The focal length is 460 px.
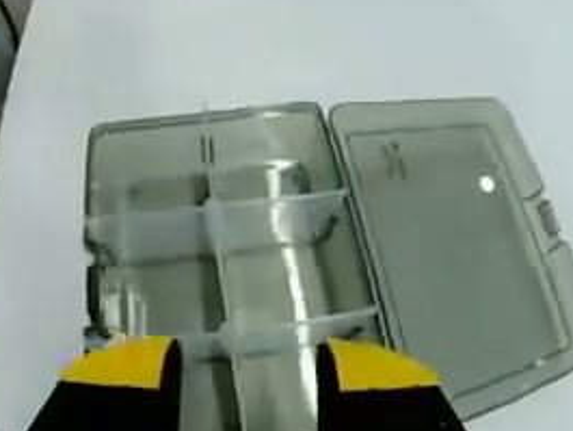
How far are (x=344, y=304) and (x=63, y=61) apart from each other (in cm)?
24.4

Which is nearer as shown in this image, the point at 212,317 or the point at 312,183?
the point at 212,317

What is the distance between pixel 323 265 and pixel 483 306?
0.083 m

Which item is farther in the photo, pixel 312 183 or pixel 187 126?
pixel 312 183

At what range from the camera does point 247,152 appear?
0.782 feet

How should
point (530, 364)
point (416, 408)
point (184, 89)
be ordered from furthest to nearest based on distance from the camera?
point (184, 89), point (530, 364), point (416, 408)

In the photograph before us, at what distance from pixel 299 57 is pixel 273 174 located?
9.6 cm

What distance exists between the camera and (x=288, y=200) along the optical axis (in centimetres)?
19.1

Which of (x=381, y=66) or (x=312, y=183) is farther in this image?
(x=381, y=66)

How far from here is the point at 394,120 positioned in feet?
0.778

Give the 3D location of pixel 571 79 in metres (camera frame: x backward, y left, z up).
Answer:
(-0.311, -0.238, 0.100)

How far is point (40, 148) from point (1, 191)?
0.121ft

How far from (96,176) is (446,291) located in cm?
17.2

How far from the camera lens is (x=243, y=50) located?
0.294 meters

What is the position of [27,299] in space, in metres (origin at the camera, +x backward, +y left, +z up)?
(-0.209, 0.132, -0.049)

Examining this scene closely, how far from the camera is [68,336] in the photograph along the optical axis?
0.670ft

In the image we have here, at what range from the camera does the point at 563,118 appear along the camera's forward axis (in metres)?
0.291

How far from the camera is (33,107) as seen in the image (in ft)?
0.858

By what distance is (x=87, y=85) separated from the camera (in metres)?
0.272

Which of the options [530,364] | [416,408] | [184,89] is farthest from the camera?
[184,89]

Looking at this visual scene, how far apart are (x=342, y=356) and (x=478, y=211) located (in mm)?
154

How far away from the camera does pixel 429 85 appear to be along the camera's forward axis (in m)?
0.293

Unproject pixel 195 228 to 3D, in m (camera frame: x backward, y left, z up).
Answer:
(-0.204, 0.041, -0.006)
